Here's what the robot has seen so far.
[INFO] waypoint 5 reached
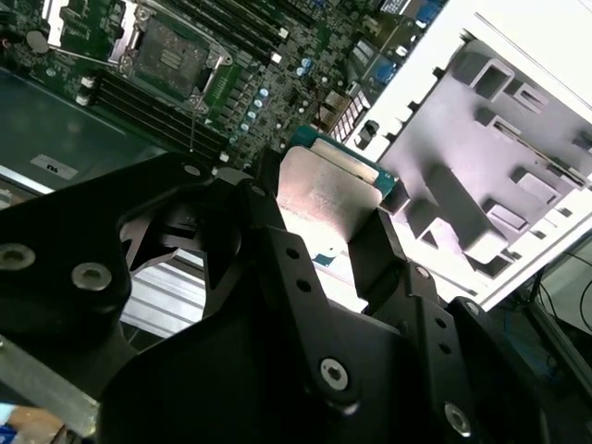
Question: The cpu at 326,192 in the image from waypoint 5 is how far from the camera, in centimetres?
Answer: 14.7

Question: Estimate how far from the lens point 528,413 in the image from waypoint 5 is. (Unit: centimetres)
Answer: 8.4

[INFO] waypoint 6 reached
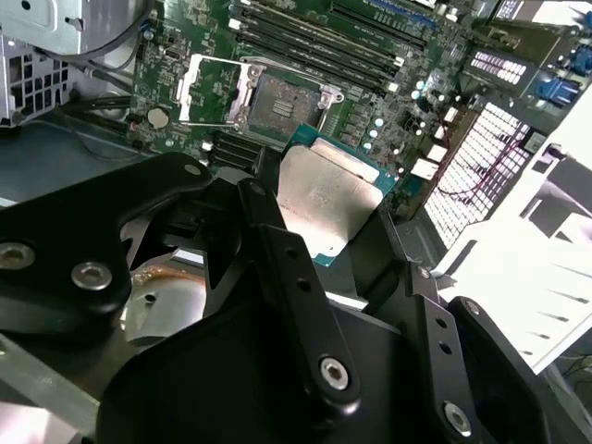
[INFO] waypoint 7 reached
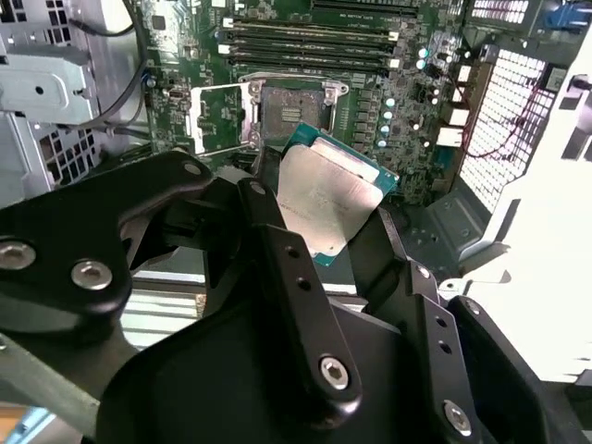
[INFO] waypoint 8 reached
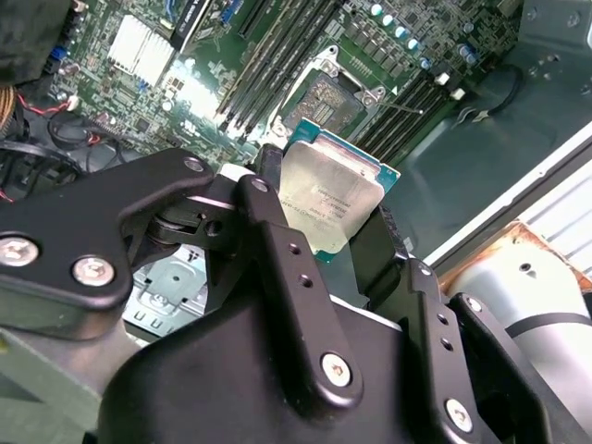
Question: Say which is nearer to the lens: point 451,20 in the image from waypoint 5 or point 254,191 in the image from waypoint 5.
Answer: point 254,191 in the image from waypoint 5

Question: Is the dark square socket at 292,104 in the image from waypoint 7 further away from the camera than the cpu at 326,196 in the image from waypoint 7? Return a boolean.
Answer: True

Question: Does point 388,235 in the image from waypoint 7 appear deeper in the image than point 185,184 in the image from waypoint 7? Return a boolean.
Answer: True

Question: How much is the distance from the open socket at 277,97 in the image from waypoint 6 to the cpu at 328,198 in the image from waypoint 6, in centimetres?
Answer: 23.1

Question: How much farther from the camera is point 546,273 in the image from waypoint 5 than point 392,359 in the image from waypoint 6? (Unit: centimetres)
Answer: 129.0

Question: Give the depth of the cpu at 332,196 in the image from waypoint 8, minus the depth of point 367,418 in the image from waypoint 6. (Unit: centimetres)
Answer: 8.1

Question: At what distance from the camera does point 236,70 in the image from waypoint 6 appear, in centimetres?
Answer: 34.1

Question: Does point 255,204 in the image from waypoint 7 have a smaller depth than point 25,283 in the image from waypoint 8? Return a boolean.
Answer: False

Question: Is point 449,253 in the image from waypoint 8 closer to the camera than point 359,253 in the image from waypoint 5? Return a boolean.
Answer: False

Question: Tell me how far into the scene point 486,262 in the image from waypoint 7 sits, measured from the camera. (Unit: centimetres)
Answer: 26.5

